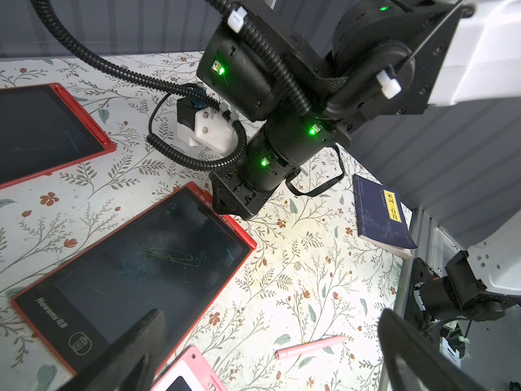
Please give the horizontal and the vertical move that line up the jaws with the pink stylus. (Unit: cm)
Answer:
right by 7.1 and down by 22.4
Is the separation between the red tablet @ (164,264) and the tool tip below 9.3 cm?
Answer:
No.
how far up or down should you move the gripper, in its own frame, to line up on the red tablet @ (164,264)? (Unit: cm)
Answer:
down by 10.8
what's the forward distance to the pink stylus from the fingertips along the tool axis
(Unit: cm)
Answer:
12.2
